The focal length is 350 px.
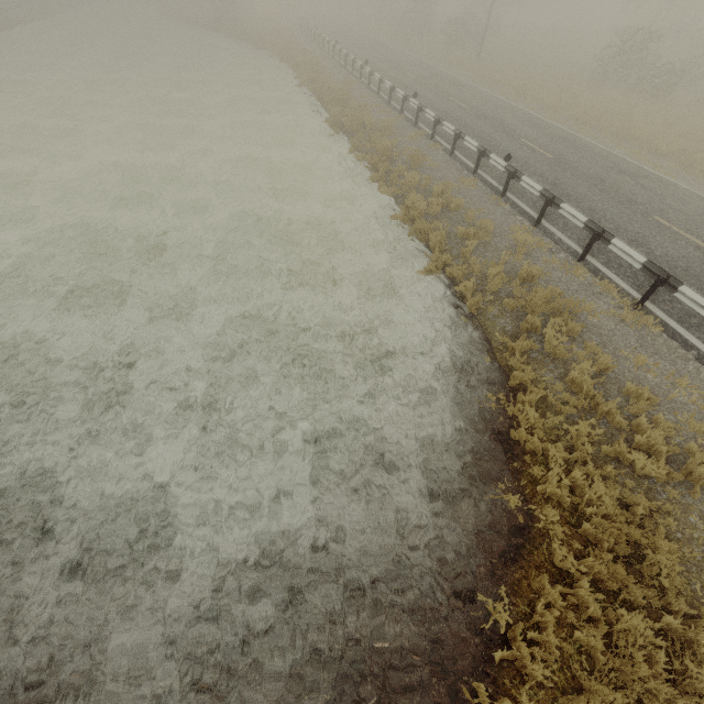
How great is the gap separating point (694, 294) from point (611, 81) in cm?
2747

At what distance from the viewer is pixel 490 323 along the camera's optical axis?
8.13 meters

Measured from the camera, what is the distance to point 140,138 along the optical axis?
54.5 feet

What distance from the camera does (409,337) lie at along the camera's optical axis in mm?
8094

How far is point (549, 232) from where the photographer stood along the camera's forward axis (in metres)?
10.6

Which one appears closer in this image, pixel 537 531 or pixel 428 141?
pixel 537 531

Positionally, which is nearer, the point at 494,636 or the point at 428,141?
the point at 494,636

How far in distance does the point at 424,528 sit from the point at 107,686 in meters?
4.21

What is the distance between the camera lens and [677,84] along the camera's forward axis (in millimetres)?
22297

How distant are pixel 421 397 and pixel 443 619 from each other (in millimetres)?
3492

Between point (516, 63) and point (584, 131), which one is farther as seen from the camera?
point (516, 63)

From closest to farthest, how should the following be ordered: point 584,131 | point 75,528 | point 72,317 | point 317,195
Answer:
point 75,528
point 72,317
point 317,195
point 584,131

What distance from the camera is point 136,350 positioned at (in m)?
7.58

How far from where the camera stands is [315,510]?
541 centimetres

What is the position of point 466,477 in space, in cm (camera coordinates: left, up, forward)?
(-188, -206, 577)

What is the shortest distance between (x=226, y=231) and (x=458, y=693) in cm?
1177

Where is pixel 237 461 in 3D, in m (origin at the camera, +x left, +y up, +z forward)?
(1.93, -1.84, 5.92)

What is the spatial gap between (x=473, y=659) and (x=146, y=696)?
377 cm

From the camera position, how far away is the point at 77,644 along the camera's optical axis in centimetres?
424

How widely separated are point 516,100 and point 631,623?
26.4 m

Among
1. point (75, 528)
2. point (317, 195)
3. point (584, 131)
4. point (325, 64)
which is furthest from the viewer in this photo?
point (325, 64)

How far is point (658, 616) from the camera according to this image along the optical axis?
4543 millimetres
